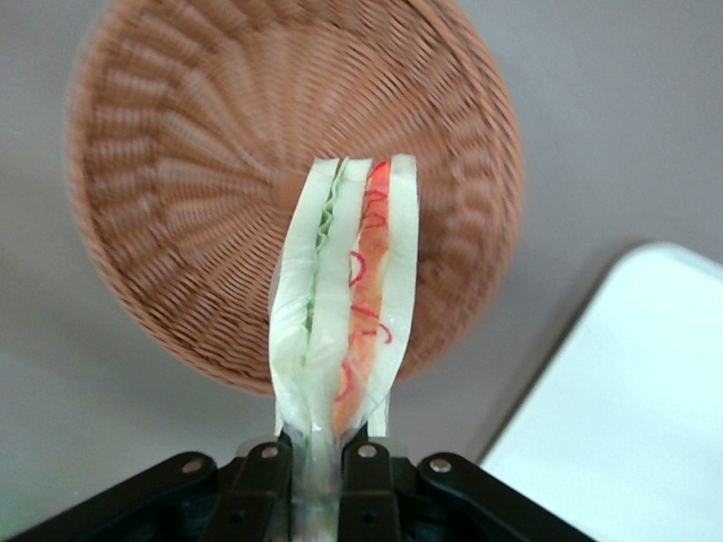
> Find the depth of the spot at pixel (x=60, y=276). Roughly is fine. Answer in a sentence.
In this image, the depth of the spot at pixel (x=60, y=276) is roughly 15 in.
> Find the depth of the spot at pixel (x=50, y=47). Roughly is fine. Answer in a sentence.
In this image, the depth of the spot at pixel (x=50, y=47) is roughly 13 in.
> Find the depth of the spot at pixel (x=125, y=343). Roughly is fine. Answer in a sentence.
In this image, the depth of the spot at pixel (x=125, y=343) is roughly 15 in.
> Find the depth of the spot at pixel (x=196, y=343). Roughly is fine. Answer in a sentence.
In this image, the depth of the spot at pixel (x=196, y=343) is roughly 13 in.
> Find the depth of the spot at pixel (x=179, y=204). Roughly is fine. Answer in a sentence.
In this image, the depth of the spot at pixel (x=179, y=204) is roughly 13 in.
